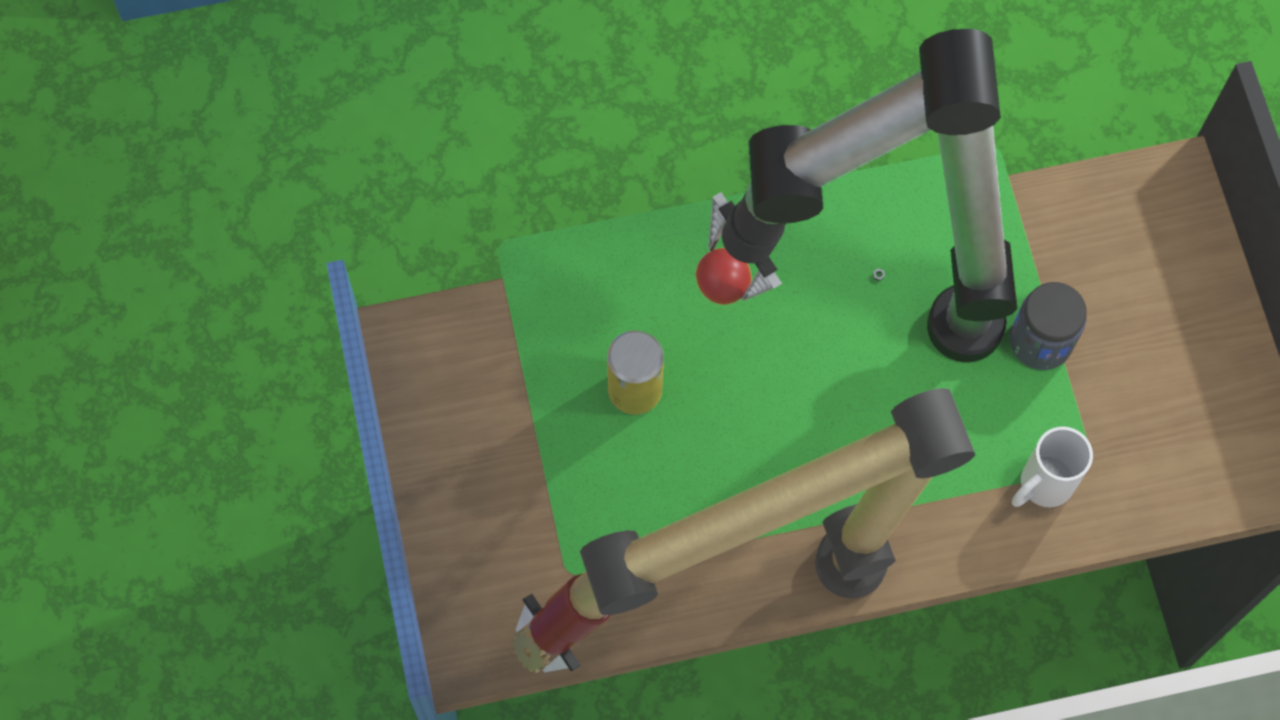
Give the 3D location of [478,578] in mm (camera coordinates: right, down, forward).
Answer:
(-191, 259, 2681)

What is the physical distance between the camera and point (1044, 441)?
2661 millimetres

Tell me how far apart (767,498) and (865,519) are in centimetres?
20.5

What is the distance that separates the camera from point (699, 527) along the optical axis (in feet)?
7.666

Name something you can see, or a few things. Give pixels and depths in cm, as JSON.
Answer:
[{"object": "can", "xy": [635, 372], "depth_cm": 264.2}, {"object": "jar", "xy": [1048, 326], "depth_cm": 268.2}]

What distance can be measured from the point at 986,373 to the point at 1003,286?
193 mm

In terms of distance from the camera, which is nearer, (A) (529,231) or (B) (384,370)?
(B) (384,370)

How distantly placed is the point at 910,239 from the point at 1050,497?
0.380 m

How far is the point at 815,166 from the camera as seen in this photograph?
2259mm

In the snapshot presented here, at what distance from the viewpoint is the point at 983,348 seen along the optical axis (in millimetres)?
2749

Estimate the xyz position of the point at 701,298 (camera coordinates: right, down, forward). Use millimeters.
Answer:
(76, -76, 2806)

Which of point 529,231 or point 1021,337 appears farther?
point 529,231

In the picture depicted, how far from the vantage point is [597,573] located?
93.39 inches

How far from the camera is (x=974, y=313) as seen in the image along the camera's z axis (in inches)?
104.03

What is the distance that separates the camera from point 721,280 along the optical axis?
256.6 centimetres

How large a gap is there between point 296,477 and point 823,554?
1188 millimetres

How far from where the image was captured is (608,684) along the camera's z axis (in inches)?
136.25

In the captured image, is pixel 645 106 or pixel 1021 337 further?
pixel 645 106
